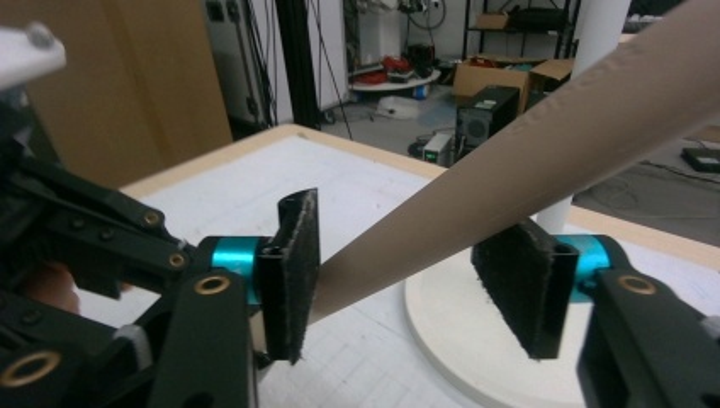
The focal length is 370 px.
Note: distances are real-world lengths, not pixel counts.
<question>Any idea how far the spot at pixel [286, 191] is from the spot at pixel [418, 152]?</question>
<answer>around 1.65 m</answer>
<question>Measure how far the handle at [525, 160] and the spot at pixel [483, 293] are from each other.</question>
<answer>around 0.27 m</answer>
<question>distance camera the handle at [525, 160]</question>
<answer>around 0.07 m</answer>
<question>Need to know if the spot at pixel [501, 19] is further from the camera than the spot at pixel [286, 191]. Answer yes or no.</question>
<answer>yes</answer>
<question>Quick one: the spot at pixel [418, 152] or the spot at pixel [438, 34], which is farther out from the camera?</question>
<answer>the spot at pixel [438, 34]</answer>
